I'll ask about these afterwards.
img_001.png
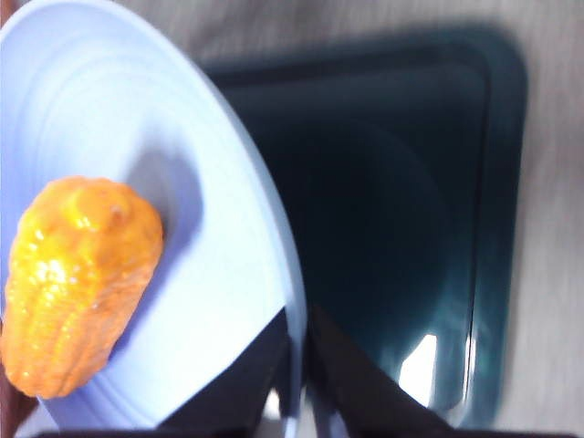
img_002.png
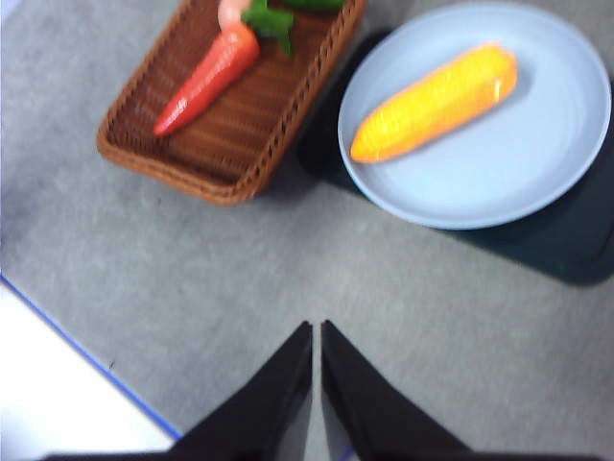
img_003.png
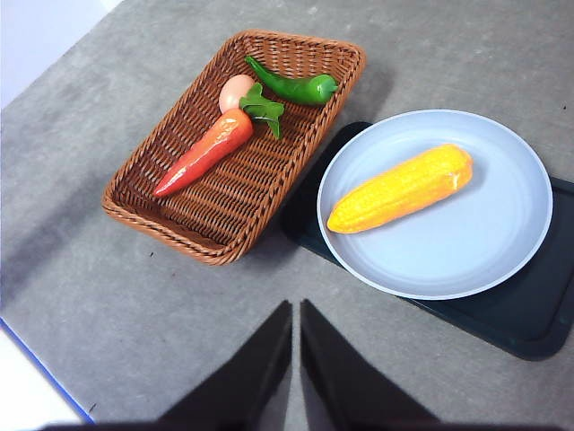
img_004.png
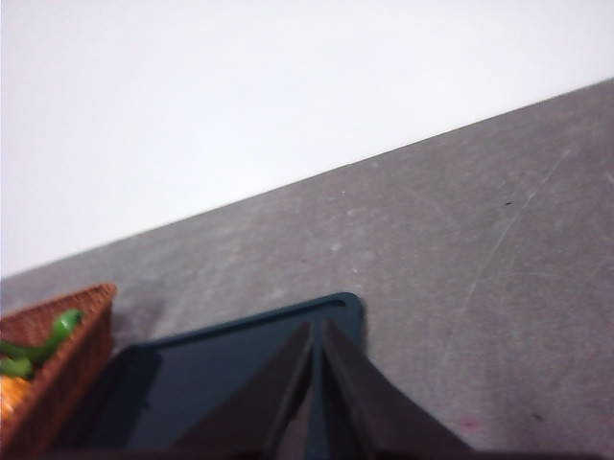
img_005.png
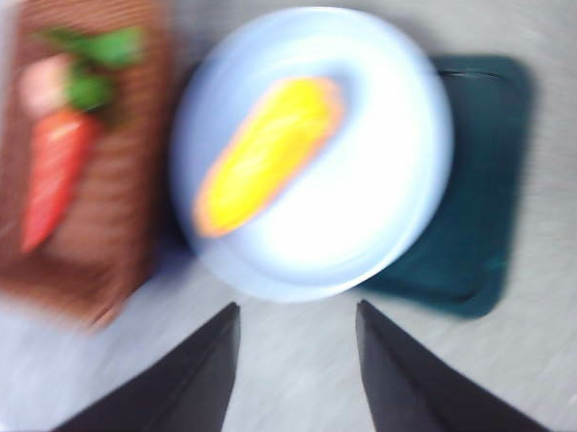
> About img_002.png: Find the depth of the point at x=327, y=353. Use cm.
9.8 centimetres
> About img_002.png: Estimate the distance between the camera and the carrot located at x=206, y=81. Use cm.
42.9 centimetres
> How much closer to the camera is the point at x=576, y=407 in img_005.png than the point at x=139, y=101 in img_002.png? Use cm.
19.8 centimetres
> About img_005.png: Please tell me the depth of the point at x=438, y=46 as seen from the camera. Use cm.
28.4 centimetres
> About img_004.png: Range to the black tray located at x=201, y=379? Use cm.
36.9 centimetres
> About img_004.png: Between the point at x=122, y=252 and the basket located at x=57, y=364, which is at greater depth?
The point at x=122, y=252
